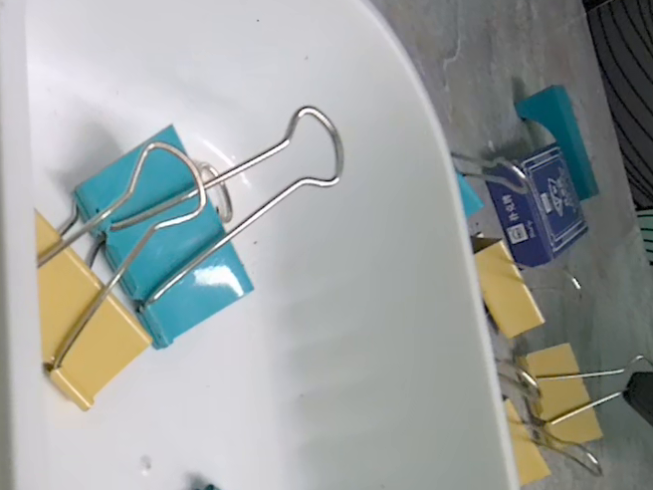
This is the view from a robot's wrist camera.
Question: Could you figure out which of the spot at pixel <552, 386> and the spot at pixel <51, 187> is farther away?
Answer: The spot at pixel <552, 386>

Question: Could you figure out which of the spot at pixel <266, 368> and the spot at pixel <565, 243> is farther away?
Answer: The spot at pixel <565, 243>

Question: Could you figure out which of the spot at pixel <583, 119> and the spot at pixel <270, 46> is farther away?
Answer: The spot at pixel <583, 119>

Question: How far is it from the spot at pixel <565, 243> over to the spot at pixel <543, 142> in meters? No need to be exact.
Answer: Roughly 0.09 m

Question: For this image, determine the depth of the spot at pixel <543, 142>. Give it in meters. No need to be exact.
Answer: Roughly 0.56 m

